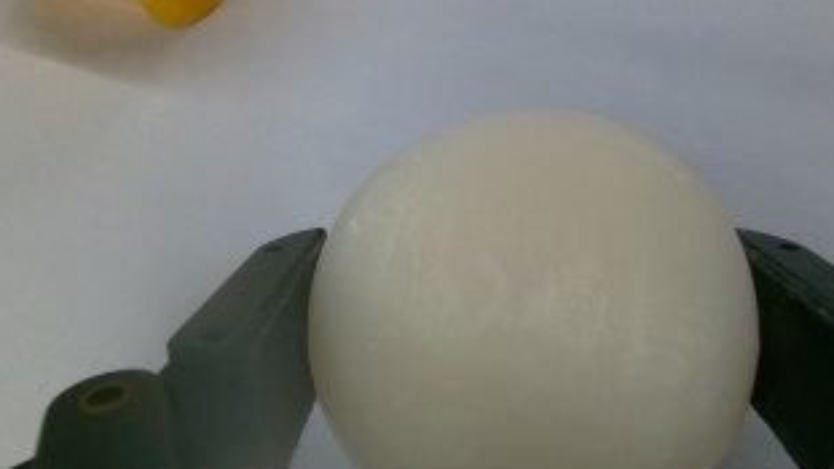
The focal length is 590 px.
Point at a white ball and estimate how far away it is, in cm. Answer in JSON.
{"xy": [534, 328], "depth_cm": 7.0}
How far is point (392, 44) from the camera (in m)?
0.178
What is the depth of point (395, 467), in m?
0.073
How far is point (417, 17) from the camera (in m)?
0.181
